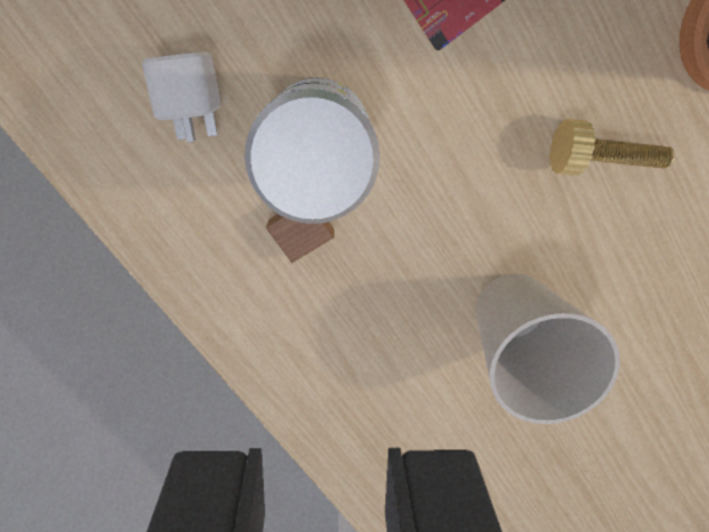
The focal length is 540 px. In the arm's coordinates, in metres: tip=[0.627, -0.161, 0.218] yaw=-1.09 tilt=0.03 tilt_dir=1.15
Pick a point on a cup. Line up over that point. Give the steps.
Cup: at (544, 354)
Spot straight below the gripper: (332, 187)
Gap right in the image ≈ 0.167 m
Gap up in the image ≈ -0.153 m
Image right, in the arm's axes = (cos(yaw), sin(yaw)) = (cos(-1.09), sin(-1.09)) = (0.462, -0.887)
Image up, in the arm's axes = (-sin(yaw), cos(yaw)) = (0.887, 0.462)
Move = gap right * image right + gap up * image up = 0.167 * (0.462, -0.887) + (-0.153) * (0.887, 0.462) = (-0.059, -0.219) m
New position = tip + move = (0.627, -0.161) + (-0.059, -0.219) = (0.568, -0.380) m
Length of the move = sqrt((-0.059)^2 + (-0.219)^2) = 0.227 m
Lined up to begin with (within 0.02 m)? 0.227 >= 0.02, so no
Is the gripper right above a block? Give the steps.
Block: at (299, 236)
Spot straight below the gripper: (332, 187)
Gap right in the image ≈ -0.025 m
Gap up in the image ≈ -0.060 m
Image right, in the arm's axes = (cos(yaw), sin(yaw)) = (cos(-1.09), sin(-1.09)) = (0.462, -0.887)
Image up, in the arm's axes = (-sin(yaw), cos(yaw)) = (0.887, 0.462)
Move = gap right * image right + gap up * image up = -0.025 * (0.462, -0.887) + (-0.060) * (0.887, 0.462) = (-0.065, -0.006) m
New position = tip + move = (0.627, -0.161) + (-0.065, -0.006) = (0.562, -0.167) m
Length of the move = sqrt((-0.065)^2 + (-0.006)^2) = 0.065 m
Lined up (within 0.02 m)? 0.065 >= 0.02, so no
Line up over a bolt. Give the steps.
Bolt: at (584, 147)
Spot straight below the gripper: (332, 187)
Gap right in the image ≈ 0.168 m
Gap up in the image ≈ 0.009 m
Image right, in the arm's axes = (cos(yaw), sin(yaw)) = (cos(-1.09), sin(-1.09)) = (0.462, -0.887)
Image up, in the arm's axes = (-sin(yaw), cos(yaw)) = (0.887, 0.462)
Move = gap right * image right + gap up * image up = 0.168 * (0.462, -0.887) + 0.009 * (0.887, 0.462) = (0.086, -0.145) m
New position = tip + move = (0.627, -0.161) + (0.086, -0.145) = (0.713, -0.306) m
Length of the move = sqrt(0.086^2 + (-0.145)^2) = 0.169 m
Lined up to begin with (within 0.02 m)? 0.169 >= 0.02, so no
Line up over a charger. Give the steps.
Charger: at (183, 91)
Spot straight below the gripper: (332, 187)
Gap right in the image ≈ -0.095 m
Gap up in the image ≈ 0.045 m
Image right, in the arm's axes = (cos(yaw), sin(yaw)) = (cos(-1.09), sin(-1.09)) = (0.462, -0.887)
Image up, in the arm's axes = (-sin(yaw), cos(yaw)) = (0.887, 0.462)
Move = gap right * image right + gap up * image up = -0.095 * (0.462, -0.887) + 0.045 * (0.887, 0.462) = (-0.004, 0.105) m
New position = tip + move = (0.627, -0.161) + (-0.004, 0.105) = (0.623, -0.056) m
Length of the move = sqrt((-0.004)^2 + 0.105^2) = 0.105 m
Lined up to begin with (within 0.02 m)? 0.105 >= 0.02, so no
